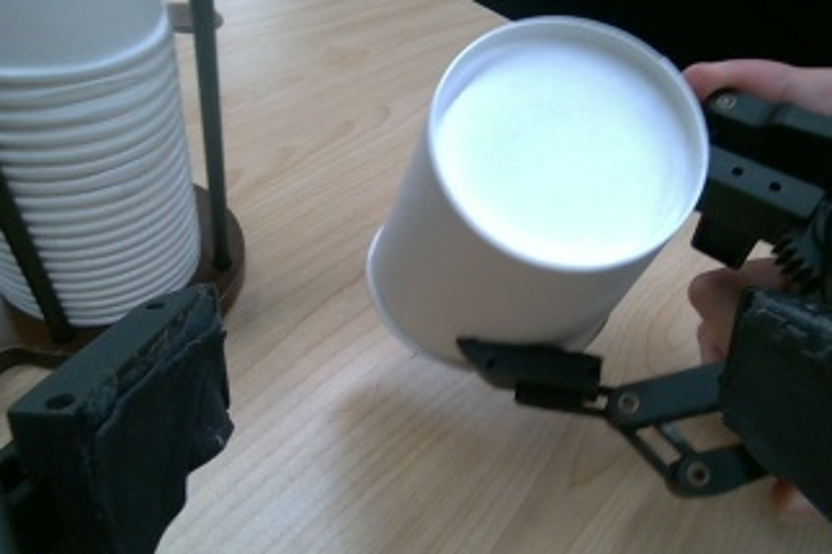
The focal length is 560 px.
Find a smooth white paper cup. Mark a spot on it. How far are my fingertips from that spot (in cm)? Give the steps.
Where the fingertips would meet: pixel (465, 338), depth ≈ 11.4 cm
Smooth white paper cup: pixel (555, 179), depth ≈ 11.4 cm
Forward = object depth - fingertip depth = 11.4 - 11.4 = 0.0 cm
Right of the fingertips ≈ 1.8 cm
Down from the fingertips ≈ -3.2 cm
Straight-line distance = sqrt(forward^2 + right^2 + down^2) = sqrt(0.0^2 + 1.8^2 + (-3.2)^2) = 3.7 cm
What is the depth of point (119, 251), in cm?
18.7
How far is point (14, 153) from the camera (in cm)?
14.7
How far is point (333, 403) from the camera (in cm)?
21.6
